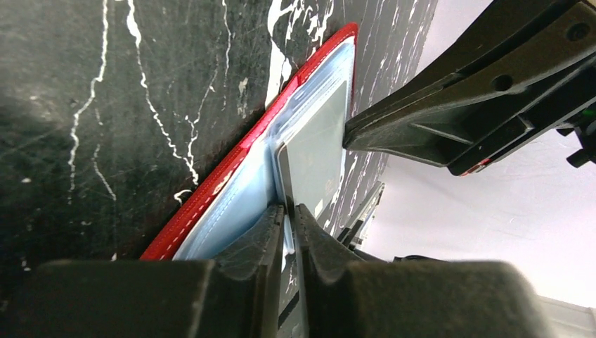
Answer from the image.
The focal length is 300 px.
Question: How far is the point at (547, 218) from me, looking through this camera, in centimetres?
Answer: about 55.0 cm

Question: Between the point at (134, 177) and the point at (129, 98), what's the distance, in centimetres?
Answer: about 1.8 cm

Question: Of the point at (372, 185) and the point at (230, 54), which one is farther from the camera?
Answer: the point at (372, 185)

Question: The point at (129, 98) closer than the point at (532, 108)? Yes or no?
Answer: yes

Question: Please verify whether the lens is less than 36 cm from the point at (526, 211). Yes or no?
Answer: no

